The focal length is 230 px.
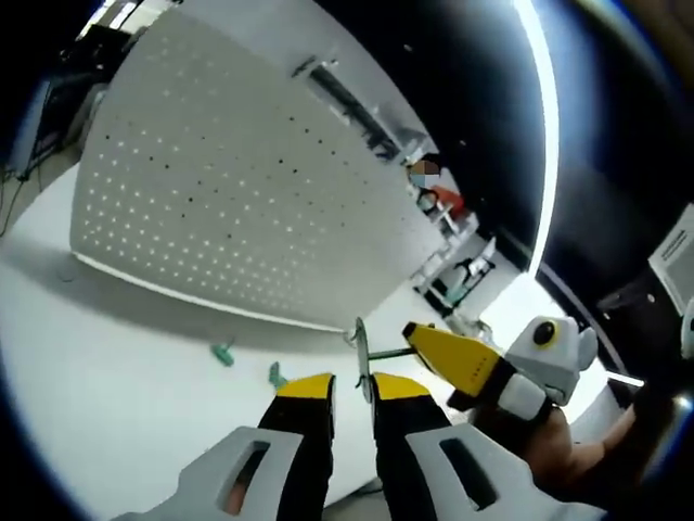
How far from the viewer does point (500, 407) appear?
0.088 m

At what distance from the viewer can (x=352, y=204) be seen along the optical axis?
36.7cm

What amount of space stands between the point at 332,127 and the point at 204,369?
1.261 feet

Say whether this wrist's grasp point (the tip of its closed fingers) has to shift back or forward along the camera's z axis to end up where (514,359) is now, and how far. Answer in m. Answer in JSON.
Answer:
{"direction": "forward", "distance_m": 0.027}

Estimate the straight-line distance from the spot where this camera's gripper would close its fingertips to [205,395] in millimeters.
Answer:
260

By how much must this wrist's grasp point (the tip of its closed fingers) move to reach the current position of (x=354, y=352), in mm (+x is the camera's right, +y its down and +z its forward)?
(13, 184, 473)

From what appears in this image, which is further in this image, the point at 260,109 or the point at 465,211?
the point at 465,211

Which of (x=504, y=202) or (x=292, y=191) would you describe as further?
(x=504, y=202)

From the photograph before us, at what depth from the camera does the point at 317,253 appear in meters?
0.404

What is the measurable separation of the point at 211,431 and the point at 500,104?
314.0 cm

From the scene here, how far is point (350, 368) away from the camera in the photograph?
0.530 metres

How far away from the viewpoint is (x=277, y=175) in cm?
27.8

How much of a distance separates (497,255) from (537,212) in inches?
88.07

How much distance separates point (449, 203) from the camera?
3.963 m

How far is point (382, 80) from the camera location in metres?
2.302

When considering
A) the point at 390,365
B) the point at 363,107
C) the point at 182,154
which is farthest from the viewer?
the point at 363,107

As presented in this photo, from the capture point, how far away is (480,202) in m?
3.958

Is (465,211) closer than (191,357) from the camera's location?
No

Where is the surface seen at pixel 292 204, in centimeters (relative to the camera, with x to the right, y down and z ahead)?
(-8.4, -8.8, 31.9)

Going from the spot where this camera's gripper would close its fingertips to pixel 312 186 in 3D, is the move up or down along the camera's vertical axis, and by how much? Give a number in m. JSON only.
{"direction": "up", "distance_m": 0.164}

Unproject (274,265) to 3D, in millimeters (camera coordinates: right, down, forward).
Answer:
(-127, 0, 377)

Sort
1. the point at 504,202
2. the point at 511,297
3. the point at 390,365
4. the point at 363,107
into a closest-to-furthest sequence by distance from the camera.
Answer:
the point at 390,365, the point at 363,107, the point at 504,202, the point at 511,297

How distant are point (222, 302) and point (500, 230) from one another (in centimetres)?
525.0

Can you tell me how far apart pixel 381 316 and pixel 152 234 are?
86.3 cm

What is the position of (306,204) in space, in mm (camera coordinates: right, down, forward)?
(-65, -90, 329)

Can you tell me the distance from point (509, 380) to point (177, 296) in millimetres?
443

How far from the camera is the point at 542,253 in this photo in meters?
3.099
